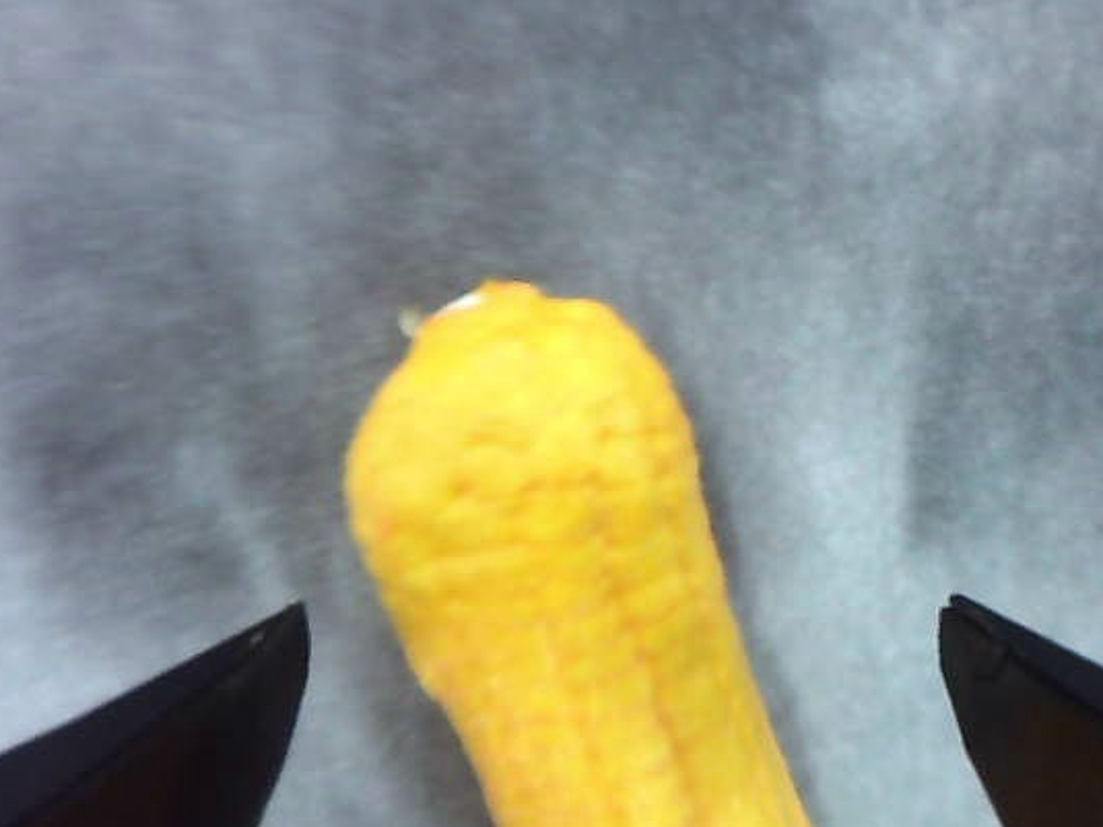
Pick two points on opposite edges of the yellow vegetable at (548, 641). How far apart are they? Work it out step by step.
Physical size ≈ 4.2 cm
Opposite edges: (420, 681), (724, 588)
Size in the image = √((724 − 420)² + (681 − 588)²) = 318 px
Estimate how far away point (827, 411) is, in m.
0.150
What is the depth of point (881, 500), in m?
0.153
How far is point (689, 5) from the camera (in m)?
0.141
